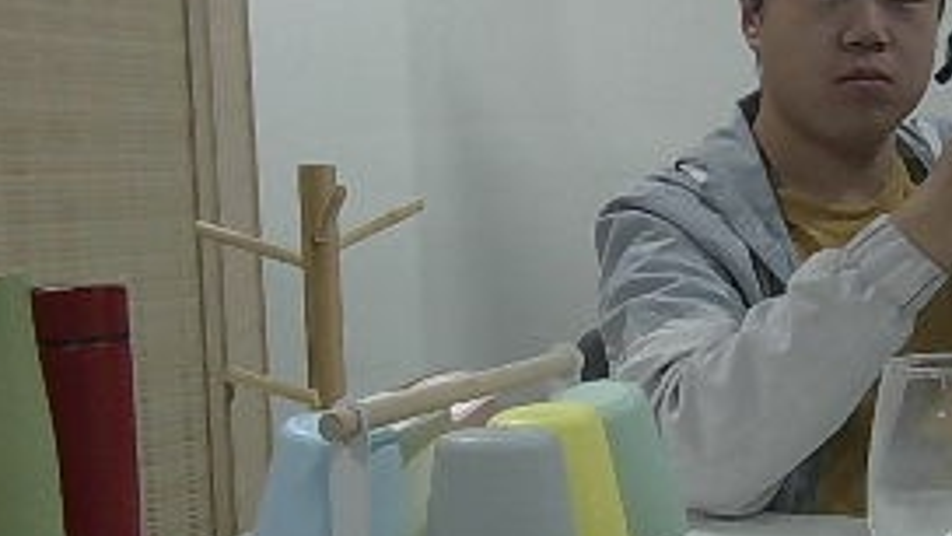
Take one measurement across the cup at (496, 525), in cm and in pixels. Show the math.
Real span ~ 6.4 cm
Edge pixels: (425, 525), (572, 525)
Span in the image = 572 - 425 = 147 px
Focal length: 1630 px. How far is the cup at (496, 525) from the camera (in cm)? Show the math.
Depth = focal length * real span / span in the image = 1630 * 6.4 / 147 = 71.0 cm
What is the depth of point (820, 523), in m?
1.261
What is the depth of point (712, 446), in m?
1.240
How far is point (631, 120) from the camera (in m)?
2.612
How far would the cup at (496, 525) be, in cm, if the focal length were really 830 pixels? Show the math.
Depth = focal length * real span / span in the image = 830 * 6.4 / 147 = 36.1 cm
